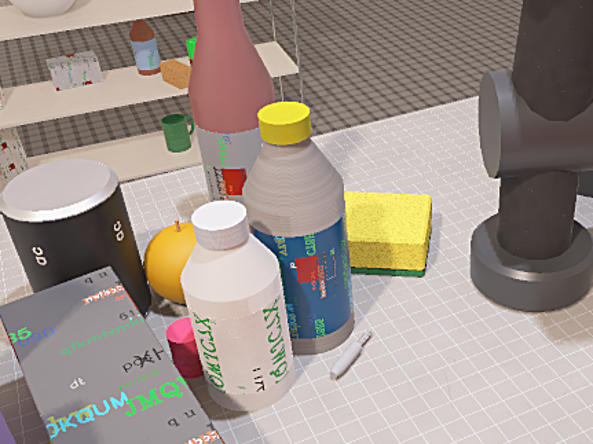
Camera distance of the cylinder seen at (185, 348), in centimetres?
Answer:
49.0 cm.
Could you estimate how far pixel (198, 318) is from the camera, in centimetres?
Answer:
44.2 cm.
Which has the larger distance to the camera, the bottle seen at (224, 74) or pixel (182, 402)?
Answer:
The bottle seen at (224, 74).
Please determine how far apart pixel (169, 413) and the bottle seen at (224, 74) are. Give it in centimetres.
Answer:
23.8 cm.
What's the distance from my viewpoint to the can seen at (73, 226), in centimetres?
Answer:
49.1 cm.
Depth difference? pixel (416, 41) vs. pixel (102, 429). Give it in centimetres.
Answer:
241.4 cm.
